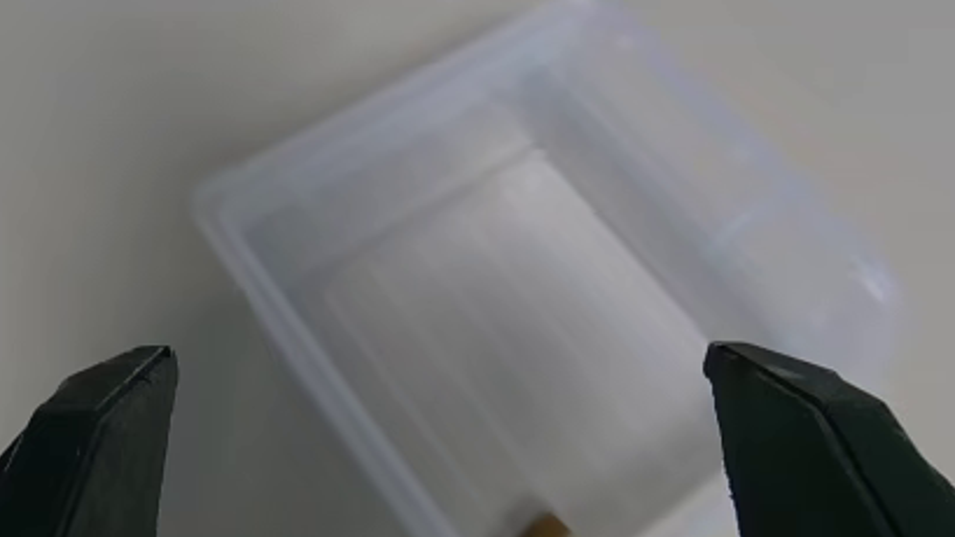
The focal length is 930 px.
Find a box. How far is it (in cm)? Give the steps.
Location: (573, 267)
Endpoints: (414, 74), (707, 484)
Size in pixels = sqrt((707 - 414)**2 + (484 - 74)**2) = 504 px
Real size ~ 12.7 cm
Depth = focal length * real size / size in pixels = 930 * 12.7 / 504 = 23.4 cm
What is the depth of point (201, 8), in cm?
25.9
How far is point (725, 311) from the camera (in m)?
0.22
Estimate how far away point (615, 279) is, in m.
0.22
